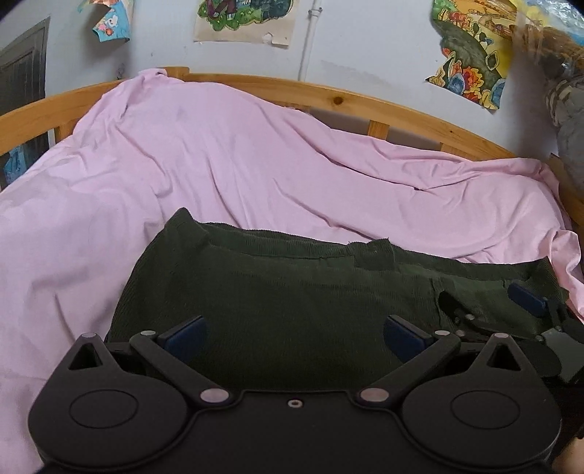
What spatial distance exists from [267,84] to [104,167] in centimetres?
43.8

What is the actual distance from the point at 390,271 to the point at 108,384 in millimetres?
300

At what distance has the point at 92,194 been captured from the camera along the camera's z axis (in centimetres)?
26.4

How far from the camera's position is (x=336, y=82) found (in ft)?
1.990

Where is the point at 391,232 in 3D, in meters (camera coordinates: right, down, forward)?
(0.155, -0.044, 0.444)

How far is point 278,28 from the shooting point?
524 millimetres

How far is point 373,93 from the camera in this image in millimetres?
612

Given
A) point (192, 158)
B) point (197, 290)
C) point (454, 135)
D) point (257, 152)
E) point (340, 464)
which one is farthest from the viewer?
point (454, 135)

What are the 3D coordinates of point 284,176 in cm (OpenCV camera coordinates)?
(-2.3, -14.9, 49.1)

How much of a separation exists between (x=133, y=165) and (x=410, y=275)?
15.38 inches

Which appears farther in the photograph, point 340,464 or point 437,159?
point 437,159

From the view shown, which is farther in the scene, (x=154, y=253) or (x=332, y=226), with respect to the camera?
(x=332, y=226)

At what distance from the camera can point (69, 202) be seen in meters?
0.236

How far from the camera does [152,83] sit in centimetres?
44.8

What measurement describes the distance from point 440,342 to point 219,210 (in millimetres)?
348

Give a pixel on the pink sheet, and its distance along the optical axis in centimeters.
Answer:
[183, 175], 36.7 centimeters

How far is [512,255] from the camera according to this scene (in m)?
0.427

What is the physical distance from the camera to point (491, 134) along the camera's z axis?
0.619 metres

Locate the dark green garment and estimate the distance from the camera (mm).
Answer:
(292,303), 263 mm
